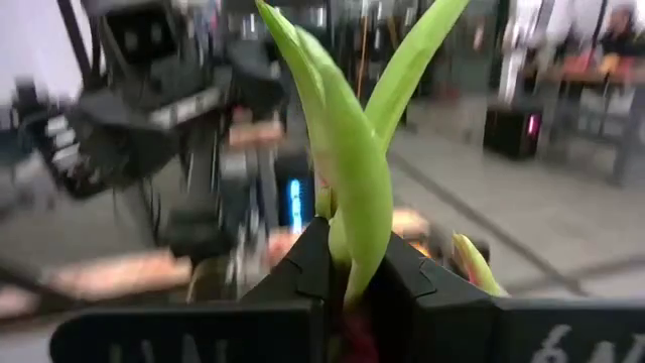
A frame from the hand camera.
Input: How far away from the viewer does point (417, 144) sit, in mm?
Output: 3548
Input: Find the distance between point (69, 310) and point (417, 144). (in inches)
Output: 136.4
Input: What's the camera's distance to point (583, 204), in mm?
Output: 2176
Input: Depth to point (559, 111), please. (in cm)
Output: 277.7
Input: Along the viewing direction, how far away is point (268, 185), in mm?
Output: 1629
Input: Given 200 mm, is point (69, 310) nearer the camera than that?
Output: no
